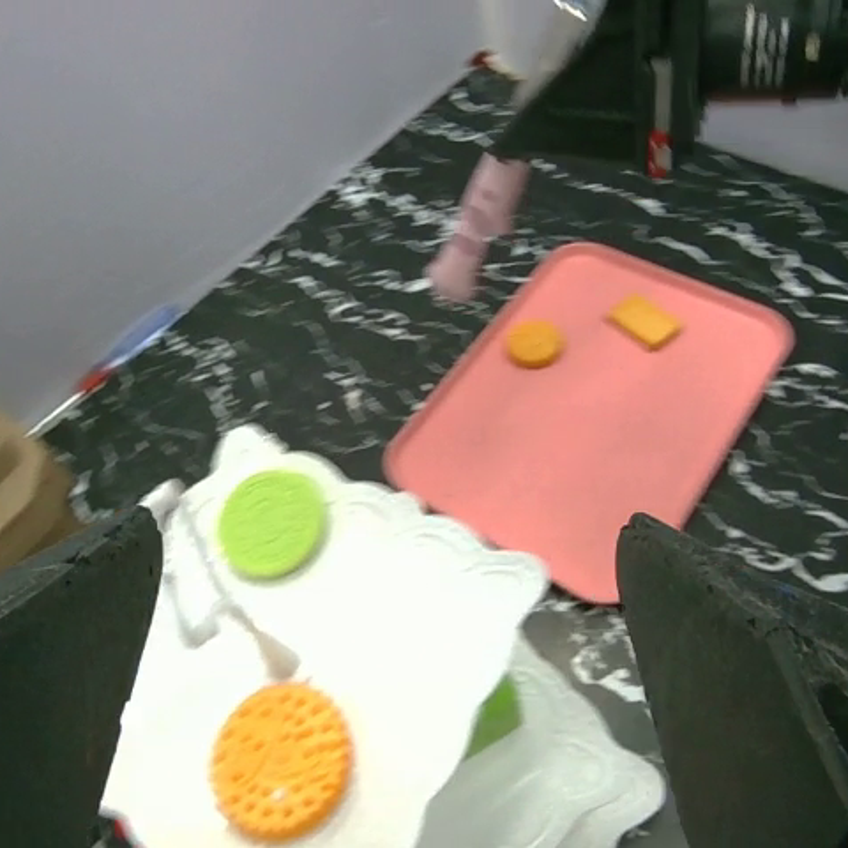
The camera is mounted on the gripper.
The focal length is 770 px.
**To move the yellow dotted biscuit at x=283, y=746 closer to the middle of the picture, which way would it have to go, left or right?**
right

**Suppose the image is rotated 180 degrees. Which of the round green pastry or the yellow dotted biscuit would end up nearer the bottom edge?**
the round green pastry

